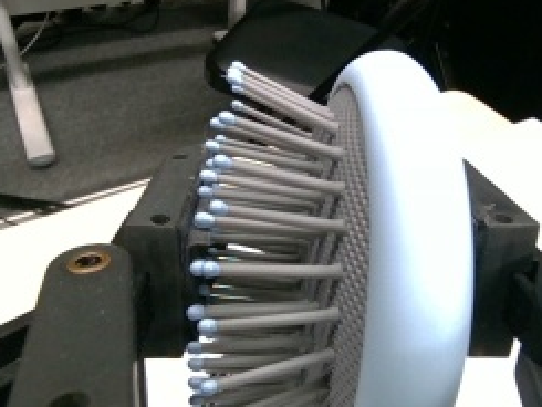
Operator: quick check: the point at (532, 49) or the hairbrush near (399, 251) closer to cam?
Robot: The hairbrush near (399, 251)
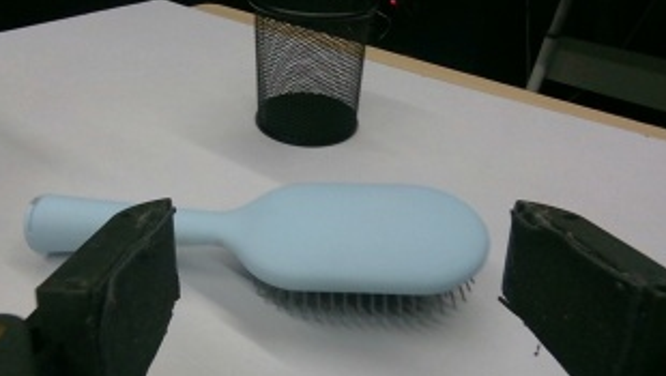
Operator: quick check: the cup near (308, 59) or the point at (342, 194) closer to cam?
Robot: The point at (342, 194)
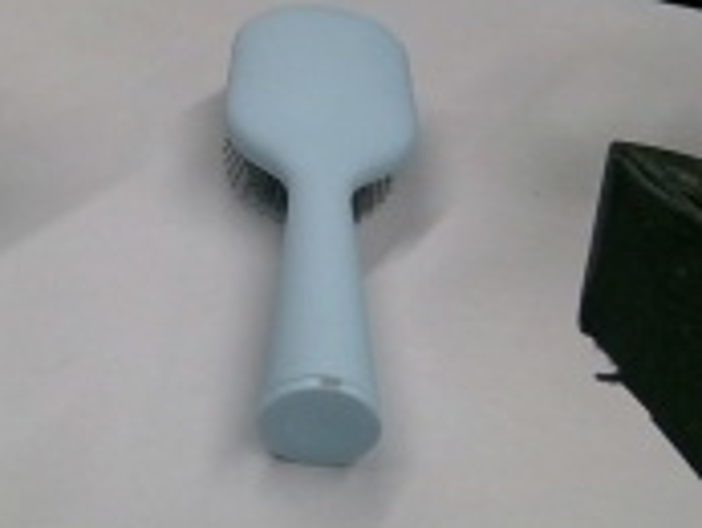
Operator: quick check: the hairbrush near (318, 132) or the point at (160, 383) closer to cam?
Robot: The point at (160, 383)
